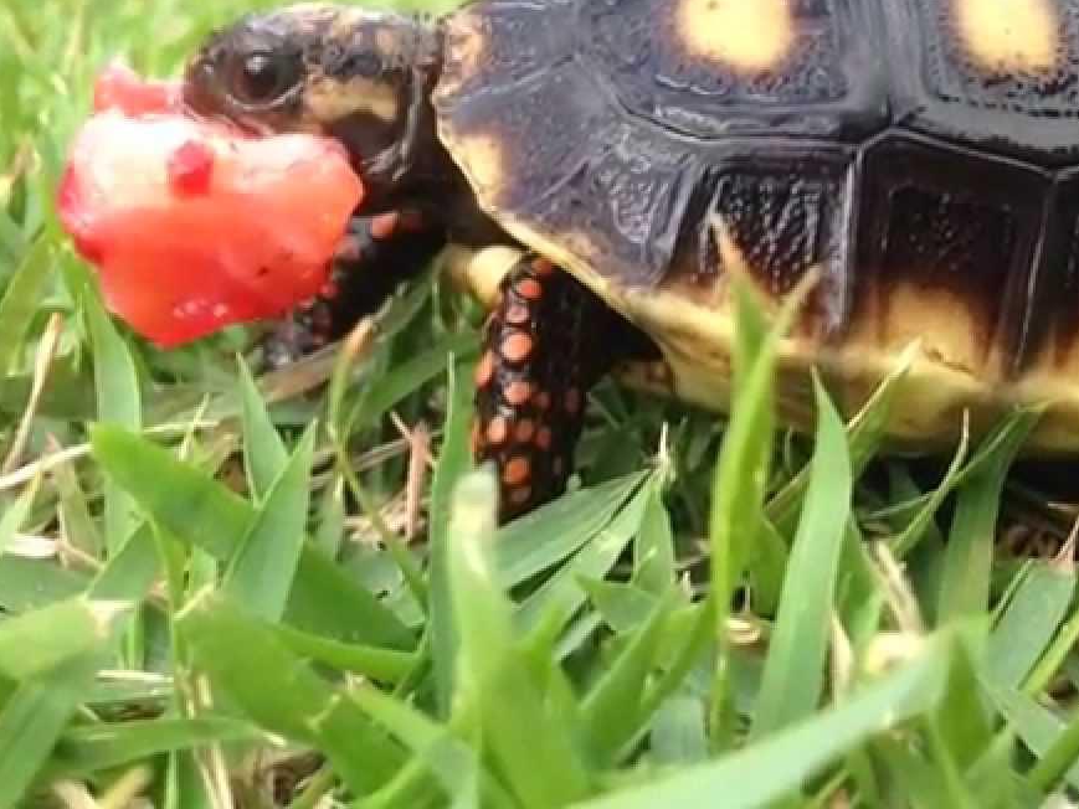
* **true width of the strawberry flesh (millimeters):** 24
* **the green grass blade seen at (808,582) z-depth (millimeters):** 215
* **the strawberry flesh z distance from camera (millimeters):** 249
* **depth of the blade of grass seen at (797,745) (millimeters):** 187
